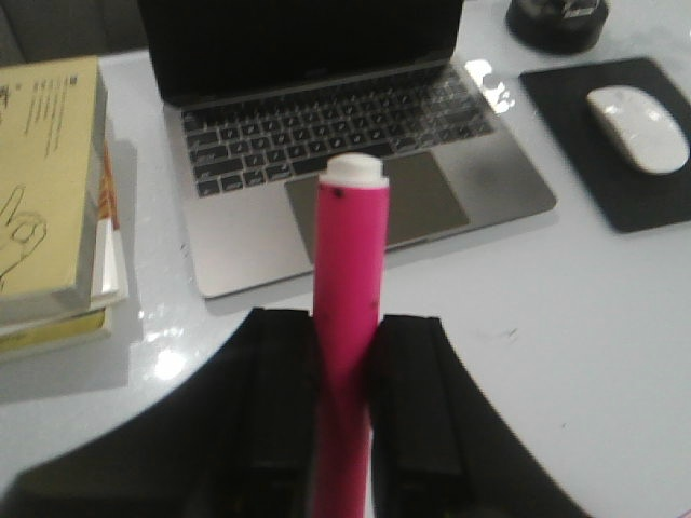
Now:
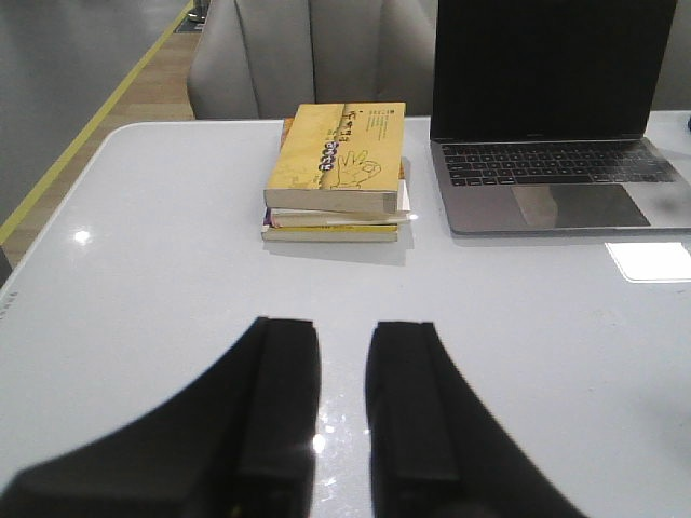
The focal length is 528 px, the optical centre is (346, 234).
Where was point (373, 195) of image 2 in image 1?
[31, 298]
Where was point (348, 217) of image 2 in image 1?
[10, 324]
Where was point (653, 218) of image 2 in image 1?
[472, 207]
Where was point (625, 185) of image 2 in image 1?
[436, 150]
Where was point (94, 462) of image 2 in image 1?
on the gripper
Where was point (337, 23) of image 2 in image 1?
out of view
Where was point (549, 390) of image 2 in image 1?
out of view
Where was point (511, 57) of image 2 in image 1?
out of view
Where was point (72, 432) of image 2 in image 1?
out of view
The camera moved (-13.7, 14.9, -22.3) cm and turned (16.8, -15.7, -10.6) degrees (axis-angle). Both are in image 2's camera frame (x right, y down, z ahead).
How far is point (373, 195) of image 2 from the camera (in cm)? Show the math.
In image 1: (31, 298)
Lens distortion: small
Without the rotation = (31, 298) rotated by (-16.8, 15.7, 10.6) degrees = (171, 403)
Shift in y = 403 − 195 = 208 px
Pixels from centre = 403 − 234 = 169 px
Depth = (focal length × move down − pixels from centre × move ahead) ÷ shift = (528 × 14.9 − 169 × (-22.3)) ÷ 208 = (7867.2 − (-3768.7)) ÷ 208 = 11635.9 ÷ 208 = 55.9 cm
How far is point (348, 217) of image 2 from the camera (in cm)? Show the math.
In image 1: (10, 324)
Lens distortion: small
Without the rotation = (10, 324) rotated by (-16.8, 15.7, 10.6) degrees = (147, 423)
Shift in y = 423 − 217 = 206 px
Pixels from centre = 423 − 234 = 189 px
Depth = (focal length × move down − pixels from centre × move ahead) ÷ shift = (528 × 14.9 − 189 × (-22.3)) ÷ 206 = (7867.2 − (-4214.7)) ÷ 206 = 12081.9 ÷ 206 = 58.6 cm
